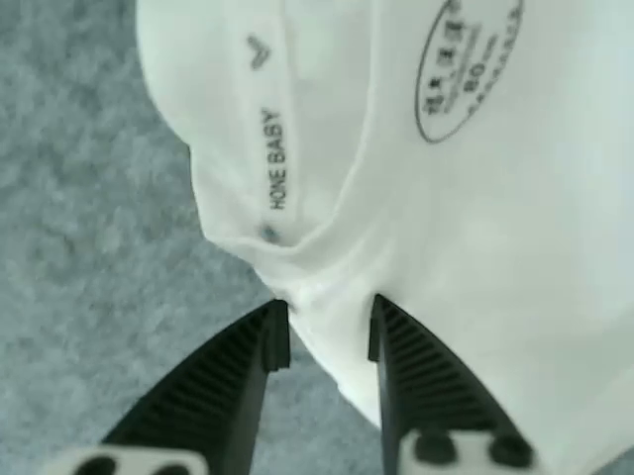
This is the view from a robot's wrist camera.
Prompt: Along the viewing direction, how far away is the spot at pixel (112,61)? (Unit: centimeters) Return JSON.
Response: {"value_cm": 10.8}

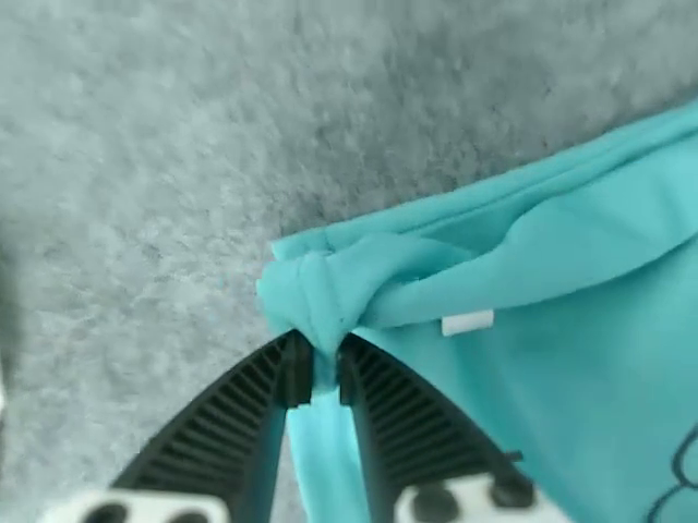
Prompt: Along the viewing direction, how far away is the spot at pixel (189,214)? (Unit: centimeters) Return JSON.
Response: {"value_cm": 16.9}

